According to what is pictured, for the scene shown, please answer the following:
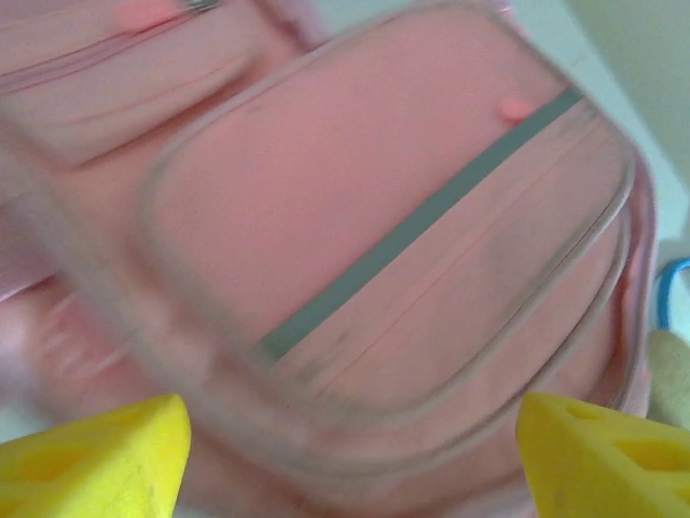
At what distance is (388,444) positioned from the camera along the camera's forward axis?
16.5 cm

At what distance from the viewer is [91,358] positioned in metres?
0.16

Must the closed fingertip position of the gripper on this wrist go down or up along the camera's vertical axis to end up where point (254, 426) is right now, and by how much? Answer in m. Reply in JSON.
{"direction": "down", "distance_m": 0.027}

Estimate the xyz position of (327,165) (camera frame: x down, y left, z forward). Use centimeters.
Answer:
(-3.9, 0.8, 17.9)

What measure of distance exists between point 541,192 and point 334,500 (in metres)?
0.17

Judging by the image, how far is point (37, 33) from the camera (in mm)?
162

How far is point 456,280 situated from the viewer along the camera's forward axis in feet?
0.60

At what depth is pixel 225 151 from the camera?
0.549 ft

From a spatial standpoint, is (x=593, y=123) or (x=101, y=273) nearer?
(x=101, y=273)

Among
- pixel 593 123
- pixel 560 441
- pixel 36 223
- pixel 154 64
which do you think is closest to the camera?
pixel 560 441

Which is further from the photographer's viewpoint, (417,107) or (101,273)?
(417,107)

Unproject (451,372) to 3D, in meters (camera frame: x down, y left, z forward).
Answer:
(0.047, -0.043, 0.173)

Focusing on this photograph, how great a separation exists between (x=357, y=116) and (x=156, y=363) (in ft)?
0.43

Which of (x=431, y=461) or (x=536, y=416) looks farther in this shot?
(x=431, y=461)

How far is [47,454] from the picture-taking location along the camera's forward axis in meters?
0.07

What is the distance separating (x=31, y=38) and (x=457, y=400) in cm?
21.8

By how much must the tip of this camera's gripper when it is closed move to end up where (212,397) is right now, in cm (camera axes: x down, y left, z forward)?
(1.5, 4.9, 5.8)

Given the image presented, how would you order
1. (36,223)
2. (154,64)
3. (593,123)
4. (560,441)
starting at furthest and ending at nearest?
(593,123) → (154,64) → (36,223) → (560,441)

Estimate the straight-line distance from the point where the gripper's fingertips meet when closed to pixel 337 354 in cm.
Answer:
6.5

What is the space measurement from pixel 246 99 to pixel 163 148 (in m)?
0.04

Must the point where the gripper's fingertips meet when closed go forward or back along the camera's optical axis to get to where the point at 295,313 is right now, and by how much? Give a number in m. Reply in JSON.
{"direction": "forward", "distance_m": 0.064}

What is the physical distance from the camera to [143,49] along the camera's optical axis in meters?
0.17

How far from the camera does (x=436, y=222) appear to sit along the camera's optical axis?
0.19 meters

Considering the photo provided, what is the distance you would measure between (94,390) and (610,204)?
0.26 metres

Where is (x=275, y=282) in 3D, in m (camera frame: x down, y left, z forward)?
(0.009, 0.026, 0.158)

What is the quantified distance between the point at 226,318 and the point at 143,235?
1.68 inches

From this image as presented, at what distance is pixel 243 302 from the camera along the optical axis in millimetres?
152
